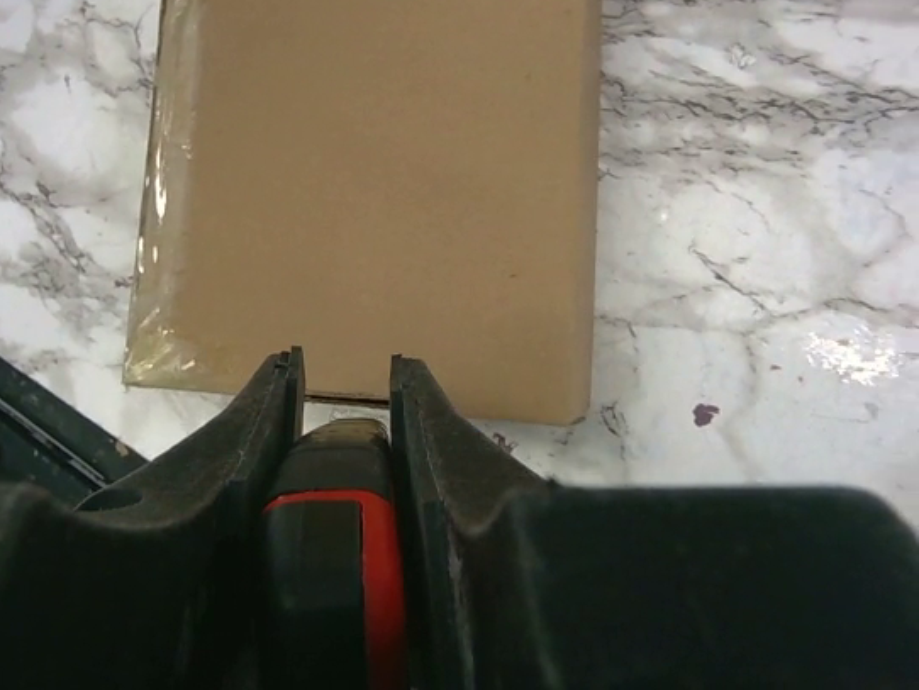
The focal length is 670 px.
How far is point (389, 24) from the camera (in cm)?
25.5
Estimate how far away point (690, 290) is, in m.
0.258
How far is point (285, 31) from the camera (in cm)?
26.8
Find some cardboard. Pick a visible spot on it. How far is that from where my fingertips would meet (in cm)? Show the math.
Where the fingertips would meet: pixel (355, 375), depth ≈ 14.9 cm
Cardboard: pixel (378, 190), depth ≈ 25.0 cm
Ahead = object depth − fingertip depth = 25.0 − 14.9 = 10.1 cm
Right of the fingertips ≈ 0.5 cm
Down from the fingertips ≈ -5.6 cm
Total distance = √(ahead² + right² + down²) = √(10.1² + 0.5² + (-5.6)²) = 11.6 cm
